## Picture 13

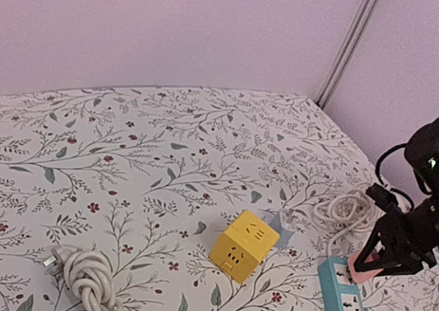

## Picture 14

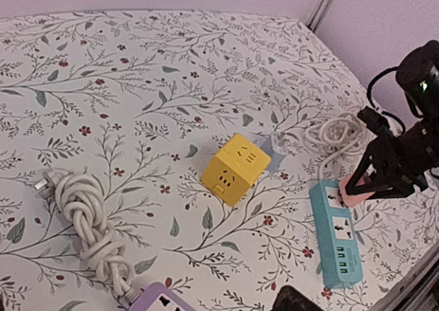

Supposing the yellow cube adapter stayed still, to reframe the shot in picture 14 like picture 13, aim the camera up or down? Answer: up
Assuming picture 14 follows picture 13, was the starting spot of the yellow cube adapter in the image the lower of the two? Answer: yes
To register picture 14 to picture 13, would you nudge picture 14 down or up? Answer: down
